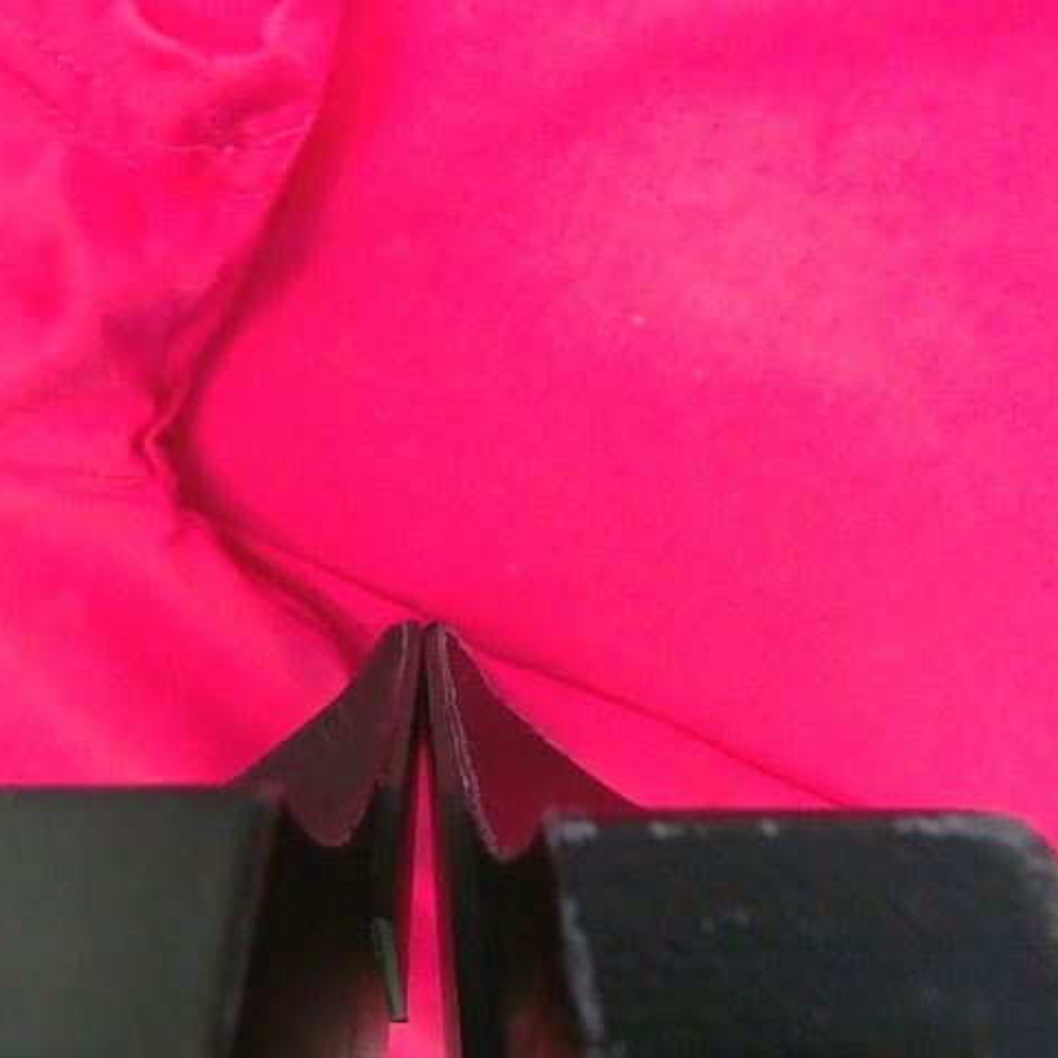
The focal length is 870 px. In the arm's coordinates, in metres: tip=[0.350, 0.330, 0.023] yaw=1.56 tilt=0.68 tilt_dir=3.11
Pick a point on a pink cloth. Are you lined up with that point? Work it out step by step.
Pink cloth: pixel (697, 331)
Where the gripper would land if lowered straight down: (419, 636)
Offset right in the picture ~ 0.046 m
Offset up in the picture ~ 0.054 m
Picture right, in the arm's axes = (cos(yaw), sin(yaw)) = (cos(1.56), sin(1.56)) = (0.011, 1.000)
Picture up, in the arm's axes = (-sin(yaw), cos(yaw)) = (-1.000, 0.011)
Move = offset right * picture right + offset up * picture up = 0.046 * (0.011, 1.000) + 0.054 * (-1.000, 0.011) = (-0.053, 0.047) m
Target = tip + move = (0.350, 0.330) + (-0.053, 0.047) = (0.297, 0.377) m
Length of the move = sqrt((-0.053)**2 + 0.047**2) = 0.071 m
Lined up (within 0.02 m)? 0.071 >= 0.02, so no
